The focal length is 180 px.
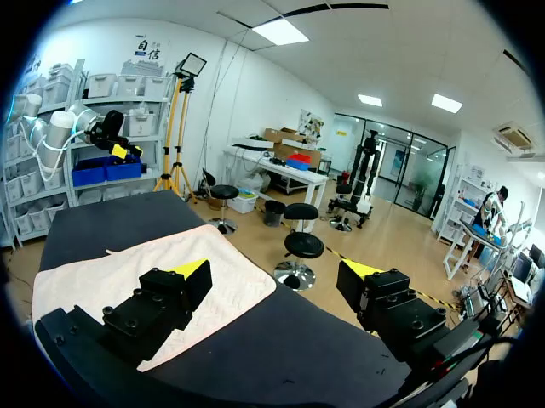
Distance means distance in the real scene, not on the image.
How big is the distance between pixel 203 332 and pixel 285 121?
3374 mm

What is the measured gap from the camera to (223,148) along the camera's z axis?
8.009 ft

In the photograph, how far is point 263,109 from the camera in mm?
2661

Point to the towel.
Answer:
[129, 272]

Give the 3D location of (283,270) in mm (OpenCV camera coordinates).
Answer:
(60, 570, 1417)

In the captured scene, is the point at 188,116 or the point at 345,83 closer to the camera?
the point at 188,116

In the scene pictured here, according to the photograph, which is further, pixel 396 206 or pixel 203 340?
pixel 396 206

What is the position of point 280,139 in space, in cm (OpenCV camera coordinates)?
(6.1, -100.2, 275.7)

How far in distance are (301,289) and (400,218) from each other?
3062 millimetres

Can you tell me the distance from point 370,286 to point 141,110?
2099 mm

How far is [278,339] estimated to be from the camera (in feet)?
0.91

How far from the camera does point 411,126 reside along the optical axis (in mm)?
2991

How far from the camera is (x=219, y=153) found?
2.42 metres

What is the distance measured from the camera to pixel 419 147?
9.751 ft

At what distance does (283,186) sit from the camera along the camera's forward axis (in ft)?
9.99

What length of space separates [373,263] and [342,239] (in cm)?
52.4

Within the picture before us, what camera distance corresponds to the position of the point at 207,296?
340 mm

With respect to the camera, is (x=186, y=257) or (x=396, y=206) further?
(x=396, y=206)
